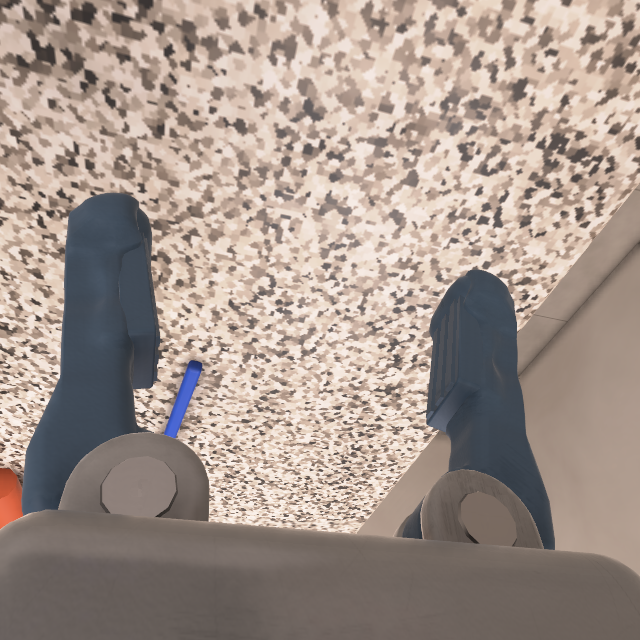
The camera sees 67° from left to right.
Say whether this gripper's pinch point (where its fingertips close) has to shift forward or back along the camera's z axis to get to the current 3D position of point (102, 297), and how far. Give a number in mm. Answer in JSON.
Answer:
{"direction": "back", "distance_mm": 35}

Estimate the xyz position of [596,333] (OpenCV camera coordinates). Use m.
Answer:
(0.795, 0.039, 1.391)

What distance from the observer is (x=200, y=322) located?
311 millimetres

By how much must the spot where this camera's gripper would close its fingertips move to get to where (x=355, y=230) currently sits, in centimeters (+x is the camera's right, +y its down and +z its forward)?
(2.3, -3.5, 13.7)

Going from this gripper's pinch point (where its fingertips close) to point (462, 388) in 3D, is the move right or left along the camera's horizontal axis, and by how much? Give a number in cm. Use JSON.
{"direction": "right", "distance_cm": 3.2}

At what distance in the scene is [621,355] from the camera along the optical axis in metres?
1.289

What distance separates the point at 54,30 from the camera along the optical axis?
19.2cm

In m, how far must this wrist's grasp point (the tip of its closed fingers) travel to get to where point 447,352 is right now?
0.041

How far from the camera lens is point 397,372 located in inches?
13.63

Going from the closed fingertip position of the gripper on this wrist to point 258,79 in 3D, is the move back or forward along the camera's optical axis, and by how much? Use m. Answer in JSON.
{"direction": "forward", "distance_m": 0.083}

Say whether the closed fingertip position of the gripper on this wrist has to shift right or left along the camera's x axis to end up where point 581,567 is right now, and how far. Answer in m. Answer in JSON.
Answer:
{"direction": "right", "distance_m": 0.034}

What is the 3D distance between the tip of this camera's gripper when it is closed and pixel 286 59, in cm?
12.2

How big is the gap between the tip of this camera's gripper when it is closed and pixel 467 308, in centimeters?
4.1

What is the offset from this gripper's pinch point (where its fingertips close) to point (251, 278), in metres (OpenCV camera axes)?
(-0.036, -0.011, 0.162)

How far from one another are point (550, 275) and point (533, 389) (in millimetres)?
1489

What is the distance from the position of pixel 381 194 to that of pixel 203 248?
0.102 metres

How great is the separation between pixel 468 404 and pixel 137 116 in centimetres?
19.6

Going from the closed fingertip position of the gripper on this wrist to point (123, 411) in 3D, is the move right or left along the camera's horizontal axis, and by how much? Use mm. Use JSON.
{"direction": "left", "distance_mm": 25}

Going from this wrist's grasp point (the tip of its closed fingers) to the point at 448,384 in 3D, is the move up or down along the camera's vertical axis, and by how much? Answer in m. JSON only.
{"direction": "down", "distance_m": 0.026}

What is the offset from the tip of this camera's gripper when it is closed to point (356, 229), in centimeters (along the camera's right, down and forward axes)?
(2.4, -3.5, 13.7)
